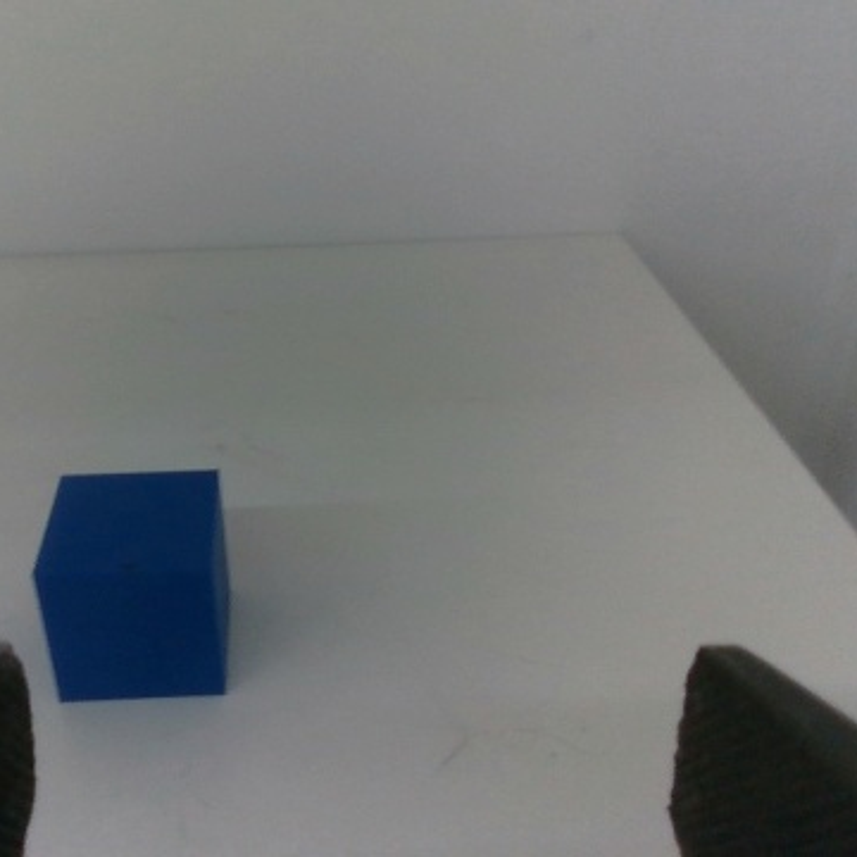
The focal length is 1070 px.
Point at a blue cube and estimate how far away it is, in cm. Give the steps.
Pixel: (134, 586)
Edge pixels: (126, 475), (136, 696)
Apparent size = √((136 - 126)² + (696 - 475)²) = 221 px
Real size ≈ 6.7 cm
Distance from the camera = focal length · real size / apparent size = 1070 · 6.7 / 221 = 32.4 cm
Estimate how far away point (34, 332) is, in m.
0.543
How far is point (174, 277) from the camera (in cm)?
59.8
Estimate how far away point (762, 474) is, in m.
0.415
